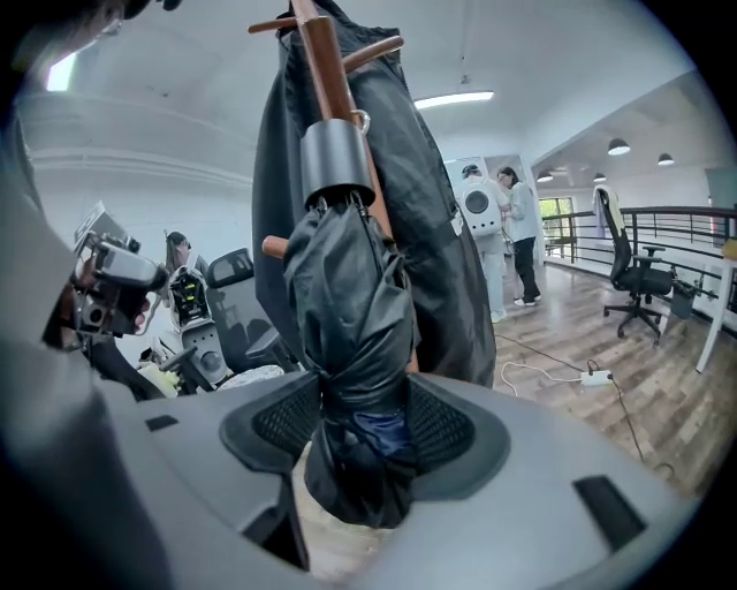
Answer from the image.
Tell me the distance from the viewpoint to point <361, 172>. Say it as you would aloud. eighty-five millimetres
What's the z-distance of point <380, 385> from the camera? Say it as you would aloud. eighty-three millimetres
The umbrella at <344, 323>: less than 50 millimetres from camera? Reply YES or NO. NO
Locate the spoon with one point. not in the image
